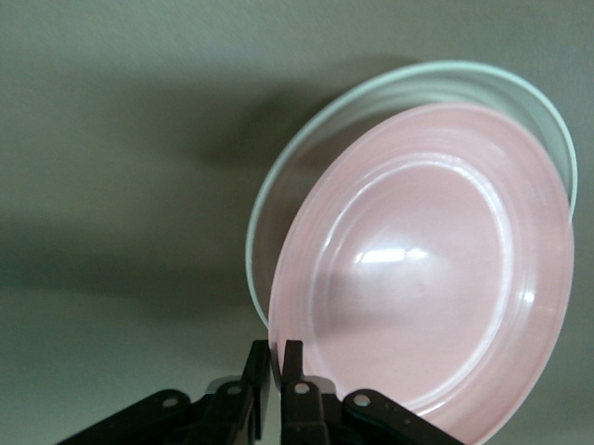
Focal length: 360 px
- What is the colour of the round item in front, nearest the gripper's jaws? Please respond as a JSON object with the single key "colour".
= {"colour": "pink"}
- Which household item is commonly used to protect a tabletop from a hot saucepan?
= A trivet
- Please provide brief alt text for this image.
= Black gripper at the rim of a pink plate
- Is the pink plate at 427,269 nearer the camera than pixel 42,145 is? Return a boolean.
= false
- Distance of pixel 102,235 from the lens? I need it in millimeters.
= 190
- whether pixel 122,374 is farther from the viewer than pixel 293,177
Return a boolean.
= true
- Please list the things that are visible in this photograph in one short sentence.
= A pink plate, a pale round dish behind it, and a black gripper are visible against a plain grey surface.
